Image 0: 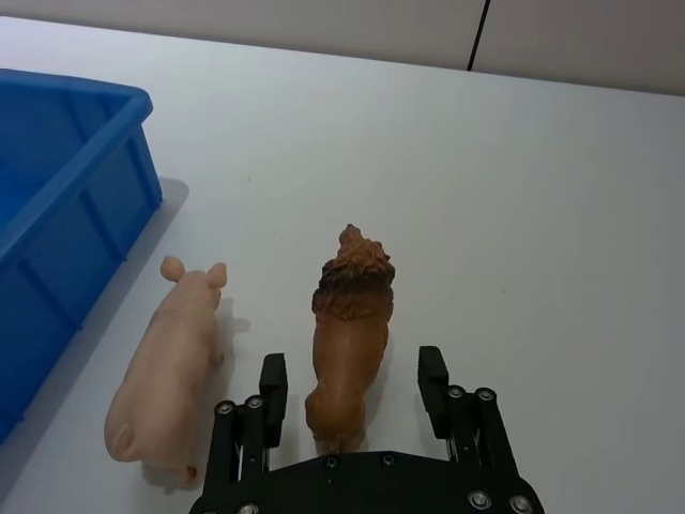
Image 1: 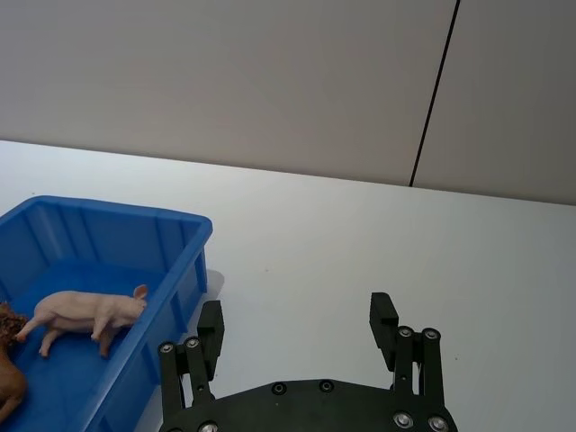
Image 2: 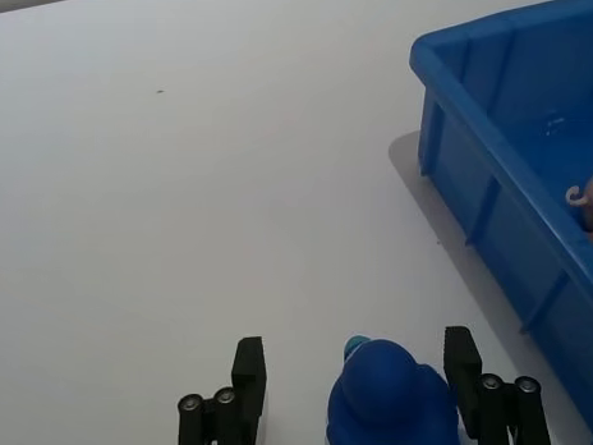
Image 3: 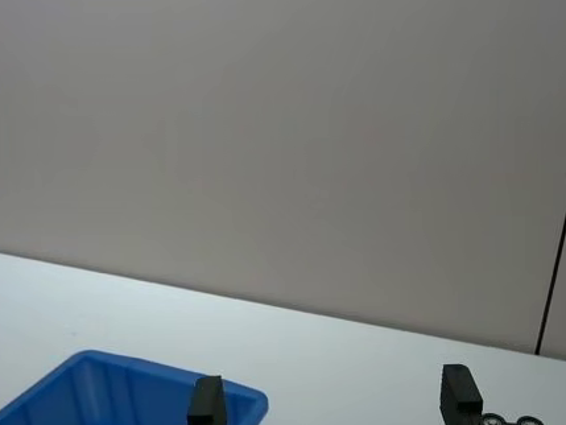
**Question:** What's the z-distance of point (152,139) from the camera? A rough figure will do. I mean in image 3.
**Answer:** Roughly 642 millimeters.

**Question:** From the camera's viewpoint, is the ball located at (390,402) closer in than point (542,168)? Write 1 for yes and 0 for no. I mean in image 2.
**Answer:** 1

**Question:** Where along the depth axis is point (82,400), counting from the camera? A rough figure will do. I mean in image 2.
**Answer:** Roughly 206 millimeters.

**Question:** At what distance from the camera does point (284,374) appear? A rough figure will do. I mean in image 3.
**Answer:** Roughly 520 millimeters.

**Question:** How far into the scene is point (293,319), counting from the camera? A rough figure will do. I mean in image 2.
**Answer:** Roughly 219 millimeters.

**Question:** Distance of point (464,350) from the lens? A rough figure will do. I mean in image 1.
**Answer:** Roughly 298 millimeters.

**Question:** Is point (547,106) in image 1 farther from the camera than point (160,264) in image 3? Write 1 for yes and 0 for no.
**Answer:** 0

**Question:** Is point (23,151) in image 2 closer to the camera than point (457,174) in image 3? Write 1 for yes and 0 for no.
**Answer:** 1

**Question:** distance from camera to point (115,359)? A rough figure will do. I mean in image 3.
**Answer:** Roughly 432 millimeters.

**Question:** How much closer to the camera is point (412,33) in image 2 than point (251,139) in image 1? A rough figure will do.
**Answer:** 202 millimeters.

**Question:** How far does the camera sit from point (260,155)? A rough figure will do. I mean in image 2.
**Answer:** Roughly 270 millimeters.

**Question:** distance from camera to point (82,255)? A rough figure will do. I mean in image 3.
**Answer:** Roughly 745 millimeters.

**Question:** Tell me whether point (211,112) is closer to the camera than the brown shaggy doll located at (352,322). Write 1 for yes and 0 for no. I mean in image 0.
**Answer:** 0

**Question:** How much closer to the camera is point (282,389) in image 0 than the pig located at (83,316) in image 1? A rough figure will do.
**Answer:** 120 millimeters.

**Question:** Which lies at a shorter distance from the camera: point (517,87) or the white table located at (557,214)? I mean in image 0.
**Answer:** The white table located at (557,214).

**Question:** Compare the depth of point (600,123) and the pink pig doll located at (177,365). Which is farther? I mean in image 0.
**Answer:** Point (600,123).

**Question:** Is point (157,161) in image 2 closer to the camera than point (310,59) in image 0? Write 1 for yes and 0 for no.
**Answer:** 1

